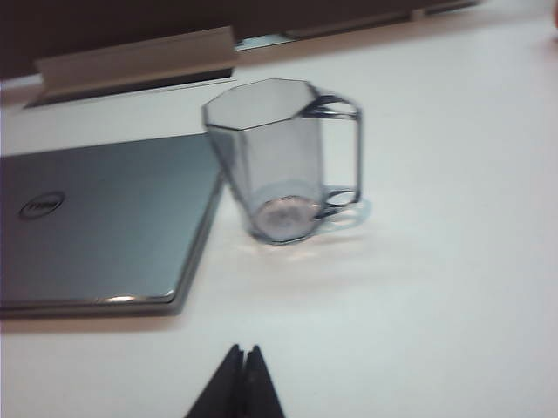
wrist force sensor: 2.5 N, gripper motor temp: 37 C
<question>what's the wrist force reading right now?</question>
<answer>2.5 N</answer>
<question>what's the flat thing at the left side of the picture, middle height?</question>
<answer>a closed Dell laptop</answer>
<question>What is the depth value of the point at (171, 72)? Answer in inches. Roughly is fine. Write numbers in words.</question>
<answer>Twenty-eight inches</answer>
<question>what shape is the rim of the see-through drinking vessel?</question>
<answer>polygonal, roughly octagonal</answer>
<question>Work out how far the closed laptop @ (100, 222) is from the point at (207, 139). Answer in inches. Roughly is fine. Write numbers in words.</question>
<answer>Six inches</answer>
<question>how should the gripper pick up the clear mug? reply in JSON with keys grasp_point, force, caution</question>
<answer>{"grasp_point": "handle or side wall", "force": "gentle", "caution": "keep it upright and don't squeeze hard, it may crack or slip"}</answer>
<question>What is the distance between the cup @ (283, 160) and the point at (530, 246), measured point to point? Answer in inches. Roughly is fine. Write numbers in words.</question>
<answer>Seven inches</answer>
<question>Which has the lower depth value, the cup @ (283, 160) or the closed laptop @ (100, 222)?</question>
<answer>The cup</answer>
